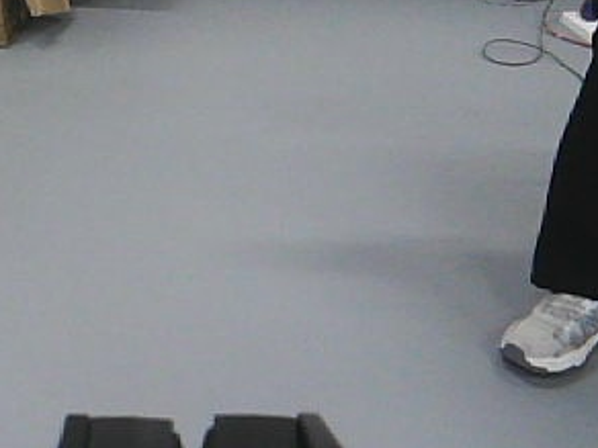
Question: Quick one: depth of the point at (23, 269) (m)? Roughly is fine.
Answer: 1.72

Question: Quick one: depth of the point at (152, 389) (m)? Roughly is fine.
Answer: 1.48

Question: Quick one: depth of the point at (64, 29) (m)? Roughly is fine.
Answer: 2.67

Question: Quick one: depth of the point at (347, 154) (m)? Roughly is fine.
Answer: 2.17

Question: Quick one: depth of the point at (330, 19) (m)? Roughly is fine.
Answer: 2.84

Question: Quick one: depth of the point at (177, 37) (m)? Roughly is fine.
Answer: 2.67

